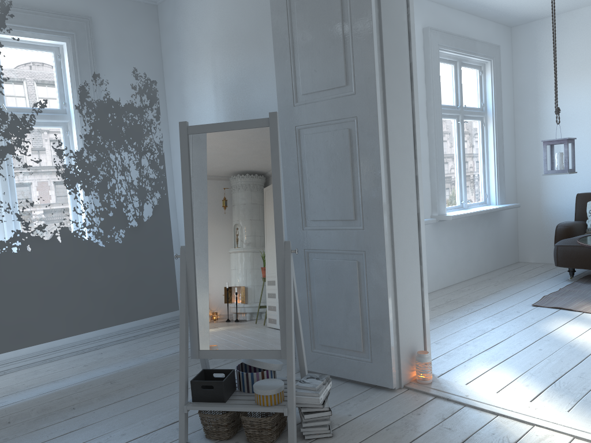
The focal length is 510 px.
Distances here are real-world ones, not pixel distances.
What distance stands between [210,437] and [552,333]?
248 centimetres

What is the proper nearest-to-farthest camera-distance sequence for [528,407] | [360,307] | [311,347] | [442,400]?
[528,407]
[442,400]
[360,307]
[311,347]

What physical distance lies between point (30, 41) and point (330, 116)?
2415mm

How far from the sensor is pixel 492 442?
7.15 feet

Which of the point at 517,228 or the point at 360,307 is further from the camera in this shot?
the point at 517,228

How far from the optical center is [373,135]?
265 cm

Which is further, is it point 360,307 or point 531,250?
point 531,250

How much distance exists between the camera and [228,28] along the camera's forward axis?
11.8 feet

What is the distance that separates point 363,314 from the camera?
9.27ft

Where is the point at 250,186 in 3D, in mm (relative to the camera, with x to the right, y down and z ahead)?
(-212, -207, 2392)

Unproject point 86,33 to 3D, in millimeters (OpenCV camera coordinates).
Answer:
(-1583, -1492, 3872)

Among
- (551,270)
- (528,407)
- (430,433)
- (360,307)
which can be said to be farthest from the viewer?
(551,270)

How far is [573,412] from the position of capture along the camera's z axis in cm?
240

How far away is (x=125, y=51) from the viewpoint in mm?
4105

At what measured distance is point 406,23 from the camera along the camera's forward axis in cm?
280

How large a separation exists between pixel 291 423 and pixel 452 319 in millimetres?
2198

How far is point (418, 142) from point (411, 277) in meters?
0.76

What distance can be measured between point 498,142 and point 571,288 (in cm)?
188

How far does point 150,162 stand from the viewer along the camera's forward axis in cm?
370

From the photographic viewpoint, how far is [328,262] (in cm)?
292

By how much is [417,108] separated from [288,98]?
74 cm

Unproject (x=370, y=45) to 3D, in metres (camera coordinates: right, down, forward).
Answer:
(0.38, -0.94, 2.60)

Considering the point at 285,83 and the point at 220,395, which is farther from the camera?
the point at 285,83
